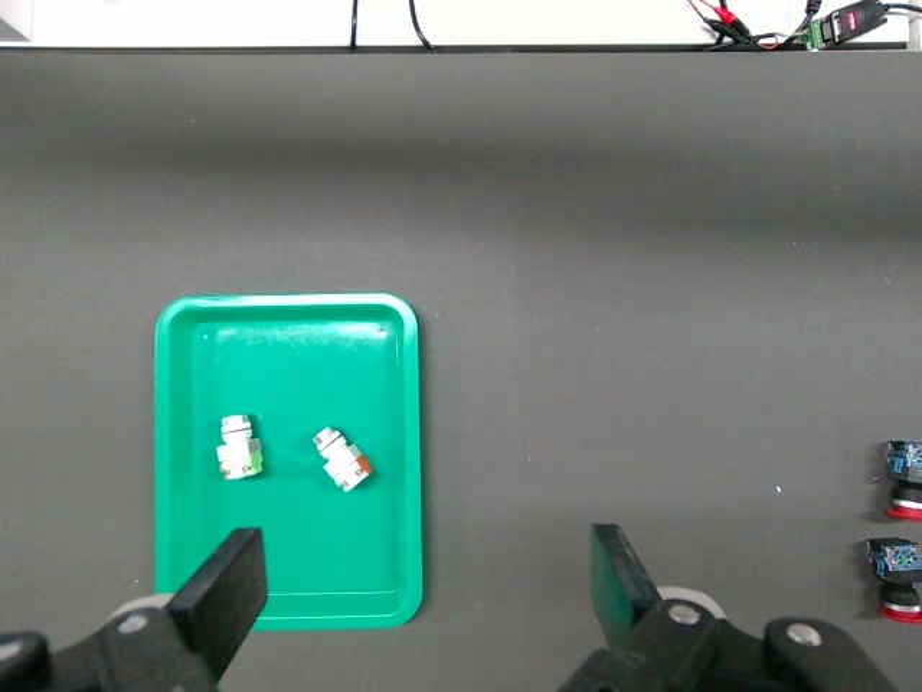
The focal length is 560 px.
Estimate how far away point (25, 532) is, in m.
0.578
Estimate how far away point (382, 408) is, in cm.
58.2
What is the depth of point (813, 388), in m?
0.586
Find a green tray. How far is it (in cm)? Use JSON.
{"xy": [306, 364], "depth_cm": 58.4}
